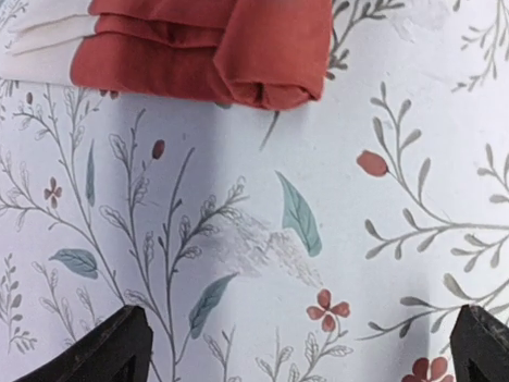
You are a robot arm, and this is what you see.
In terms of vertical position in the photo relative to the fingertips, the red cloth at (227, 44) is further up.
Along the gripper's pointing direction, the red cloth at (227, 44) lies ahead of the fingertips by 49 mm.
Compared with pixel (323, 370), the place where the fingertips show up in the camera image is higher.
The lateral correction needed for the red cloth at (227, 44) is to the left.
